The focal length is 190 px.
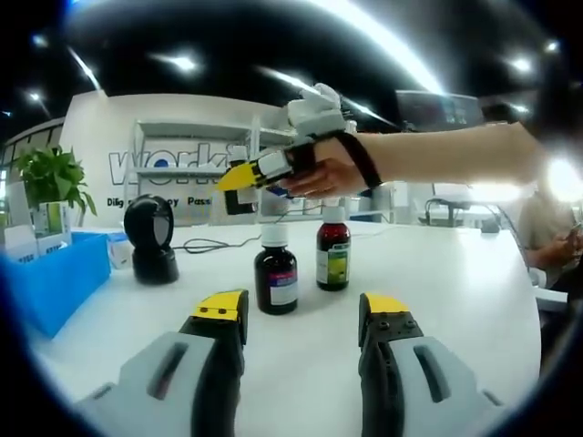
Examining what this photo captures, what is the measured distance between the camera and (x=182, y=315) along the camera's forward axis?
0.172m

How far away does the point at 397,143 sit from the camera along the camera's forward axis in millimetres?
206

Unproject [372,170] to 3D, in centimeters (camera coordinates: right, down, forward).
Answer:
(9.4, -6.2, 22.4)

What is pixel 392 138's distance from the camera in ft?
0.690

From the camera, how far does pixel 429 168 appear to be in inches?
7.82

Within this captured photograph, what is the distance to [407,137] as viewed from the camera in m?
0.203

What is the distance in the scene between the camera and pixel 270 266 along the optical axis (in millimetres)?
190

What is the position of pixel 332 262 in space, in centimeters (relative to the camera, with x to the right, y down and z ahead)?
(4.7, 5.6, 24.7)

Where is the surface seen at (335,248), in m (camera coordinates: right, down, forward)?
(0.050, 0.036, 0.244)

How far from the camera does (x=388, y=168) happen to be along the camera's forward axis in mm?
219

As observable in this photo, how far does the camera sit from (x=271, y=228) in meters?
0.202

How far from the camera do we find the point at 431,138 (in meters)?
0.189
